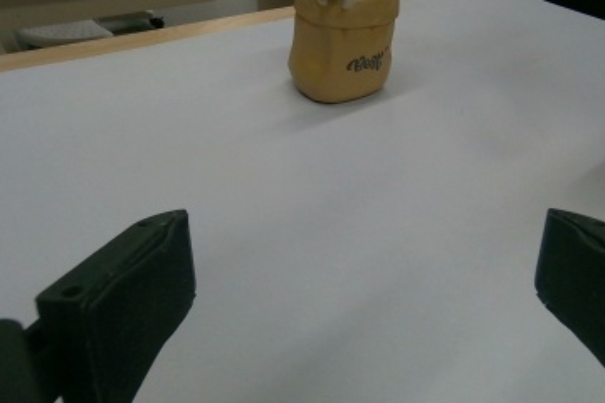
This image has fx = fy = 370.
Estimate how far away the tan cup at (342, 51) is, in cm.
29.2
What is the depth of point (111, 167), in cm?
23.0
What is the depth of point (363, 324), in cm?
16.4
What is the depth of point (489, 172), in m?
0.246
